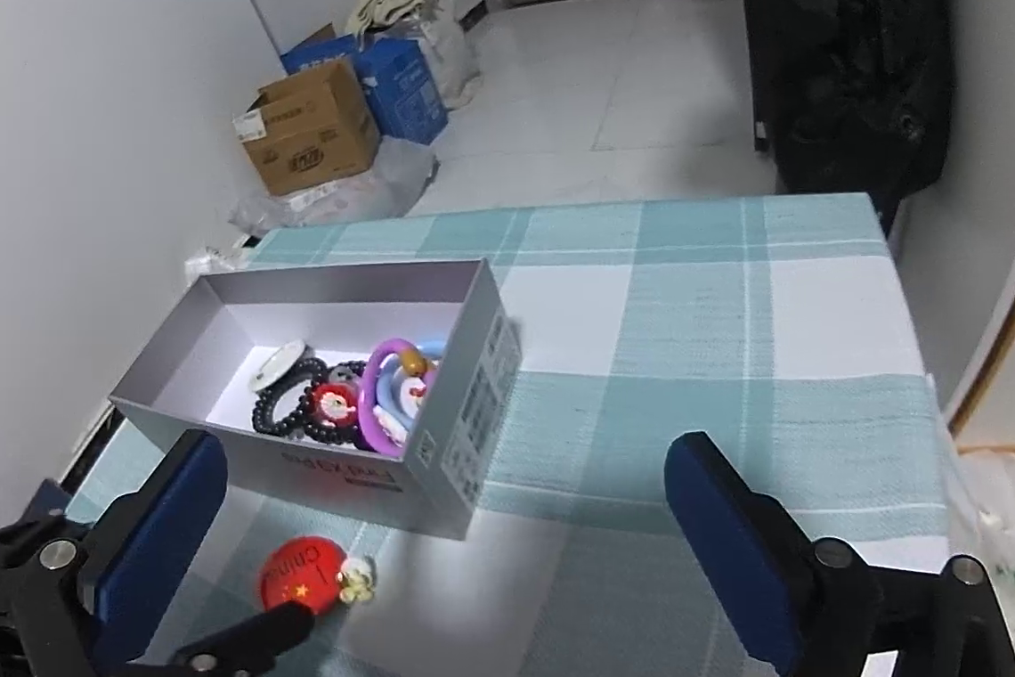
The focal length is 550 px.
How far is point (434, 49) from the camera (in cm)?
143.3
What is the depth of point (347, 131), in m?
1.107
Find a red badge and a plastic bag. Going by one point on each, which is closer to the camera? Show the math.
Red badge: at (302, 570), depth: about 19.4 cm
Plastic bag: at (401, 172), depth: about 119.6 cm
Compare the depths: 19.4 < 119.6
Closer: red badge
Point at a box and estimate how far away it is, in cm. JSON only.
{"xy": [189, 377], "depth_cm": 28.2}
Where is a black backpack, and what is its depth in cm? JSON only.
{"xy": [846, 19], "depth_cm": 28.3}
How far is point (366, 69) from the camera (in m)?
1.269
